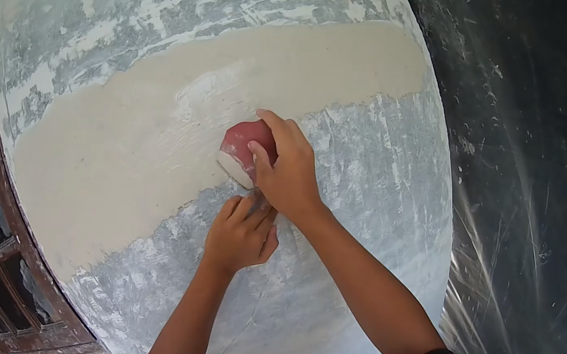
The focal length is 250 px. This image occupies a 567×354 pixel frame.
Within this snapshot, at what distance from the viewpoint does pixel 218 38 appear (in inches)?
13.15

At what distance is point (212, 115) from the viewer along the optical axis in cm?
35.4

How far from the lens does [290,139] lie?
11.48 inches

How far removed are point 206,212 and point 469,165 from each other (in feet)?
2.091

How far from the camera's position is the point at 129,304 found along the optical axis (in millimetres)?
342

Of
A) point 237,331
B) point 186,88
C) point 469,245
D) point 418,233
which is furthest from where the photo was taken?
point 469,245

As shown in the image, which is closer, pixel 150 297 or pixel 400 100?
pixel 150 297

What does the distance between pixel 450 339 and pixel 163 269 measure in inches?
50.16

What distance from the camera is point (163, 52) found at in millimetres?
312

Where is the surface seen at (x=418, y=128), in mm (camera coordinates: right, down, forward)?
(288, -107, 473)

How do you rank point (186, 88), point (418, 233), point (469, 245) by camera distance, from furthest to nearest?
1. point (469, 245)
2. point (418, 233)
3. point (186, 88)

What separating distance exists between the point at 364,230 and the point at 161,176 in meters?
0.378

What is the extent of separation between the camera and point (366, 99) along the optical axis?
42.7cm

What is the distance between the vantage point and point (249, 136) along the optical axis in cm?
32.9

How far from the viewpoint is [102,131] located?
30.0cm

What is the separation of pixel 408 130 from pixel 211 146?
381 millimetres

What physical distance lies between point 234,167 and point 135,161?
0.495 ft

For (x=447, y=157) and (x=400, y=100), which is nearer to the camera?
(x=400, y=100)

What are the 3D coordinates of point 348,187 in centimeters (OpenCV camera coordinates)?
(11.6, 1.8, 43.9)

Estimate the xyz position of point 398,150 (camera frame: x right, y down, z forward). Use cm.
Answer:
(23.2, -5.6, 46.5)

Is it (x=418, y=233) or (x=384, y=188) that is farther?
(x=418, y=233)

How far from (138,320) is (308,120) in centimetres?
47.3

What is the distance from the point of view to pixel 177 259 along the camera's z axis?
36.1cm
